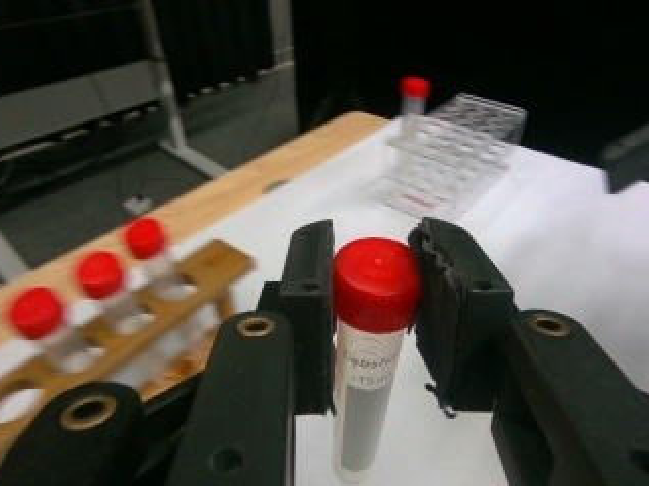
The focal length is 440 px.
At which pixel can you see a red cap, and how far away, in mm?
[376,286], 87 mm

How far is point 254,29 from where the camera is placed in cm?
242.8

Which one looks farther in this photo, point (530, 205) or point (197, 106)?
point (197, 106)

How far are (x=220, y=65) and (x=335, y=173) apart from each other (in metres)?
2.113

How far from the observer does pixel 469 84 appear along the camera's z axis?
1155mm

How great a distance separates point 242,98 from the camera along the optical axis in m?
2.362

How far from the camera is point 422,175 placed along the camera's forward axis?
0.436m

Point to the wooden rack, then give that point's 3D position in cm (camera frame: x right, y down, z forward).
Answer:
[209, 268], at (-6.8, 1.5, 26.6)

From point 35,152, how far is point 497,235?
2.069 m

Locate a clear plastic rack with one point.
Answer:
(457, 152)

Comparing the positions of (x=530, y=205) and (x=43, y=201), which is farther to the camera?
(x=43, y=201)

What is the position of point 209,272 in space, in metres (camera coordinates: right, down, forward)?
(-0.068, 0.017, 0.263)

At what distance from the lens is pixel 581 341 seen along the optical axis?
0.215 feet

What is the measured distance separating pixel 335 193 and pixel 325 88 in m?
1.154

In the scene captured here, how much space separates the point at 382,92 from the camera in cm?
146.6

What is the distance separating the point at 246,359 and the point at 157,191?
1.713 m

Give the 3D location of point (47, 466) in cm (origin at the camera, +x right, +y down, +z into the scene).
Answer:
(-3.0, 2.5, 4.9)

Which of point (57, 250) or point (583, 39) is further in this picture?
point (57, 250)

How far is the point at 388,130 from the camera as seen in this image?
61.0 centimetres

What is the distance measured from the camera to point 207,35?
223.7 cm
